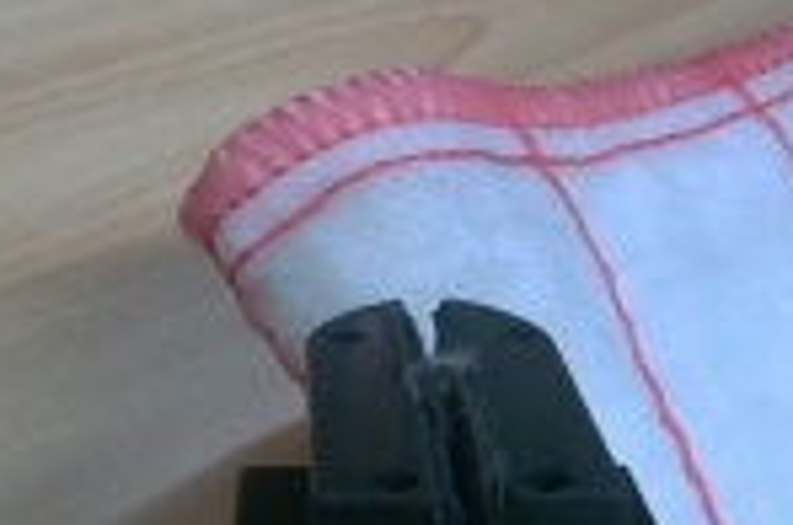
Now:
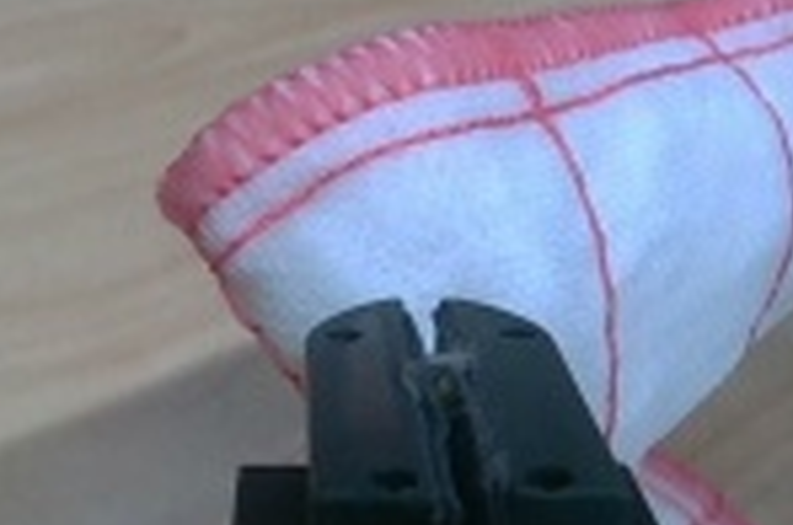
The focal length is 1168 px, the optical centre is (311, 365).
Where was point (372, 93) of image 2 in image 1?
moved
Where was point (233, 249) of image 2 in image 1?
moved
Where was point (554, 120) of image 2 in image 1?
moved
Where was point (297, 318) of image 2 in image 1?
moved
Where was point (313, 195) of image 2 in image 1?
moved
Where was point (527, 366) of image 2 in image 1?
on the gripper
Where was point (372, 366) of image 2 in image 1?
on the gripper
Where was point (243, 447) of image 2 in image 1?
out of view
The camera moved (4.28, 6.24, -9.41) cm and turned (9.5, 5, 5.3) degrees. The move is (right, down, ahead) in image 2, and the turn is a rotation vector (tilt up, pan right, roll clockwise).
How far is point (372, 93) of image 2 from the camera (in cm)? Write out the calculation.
Same point in image 1: it moved, so can't triangulate
Depth by eye ≈ 9.8 cm
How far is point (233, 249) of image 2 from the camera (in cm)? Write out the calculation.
Same point in image 1: it moved, so can't triangulate
Depth by eye ≈ 10.1 cm
